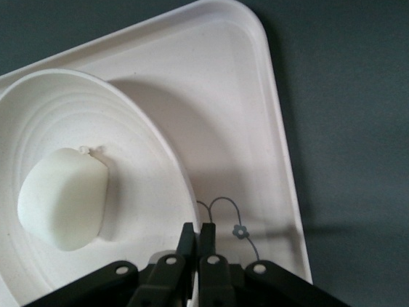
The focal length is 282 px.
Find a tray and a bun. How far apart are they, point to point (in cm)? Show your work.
Tray: pixel (224, 78), depth: about 17.7 cm
Bun: pixel (65, 198), depth: about 14.9 cm
Gap across the image: about 11.1 cm
Depth gap = 17.7 - 14.9 = 2.8 cm
Straight-line distance = sqrt(gap across the image^2 + depth gap^2) = sqrt(11.1^2 + 2.8^2) = 11.4 cm
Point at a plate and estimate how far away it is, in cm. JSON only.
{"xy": [159, 158], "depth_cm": 16.5}
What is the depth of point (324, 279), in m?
0.171
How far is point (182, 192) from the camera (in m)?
0.160
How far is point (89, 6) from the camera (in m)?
0.211
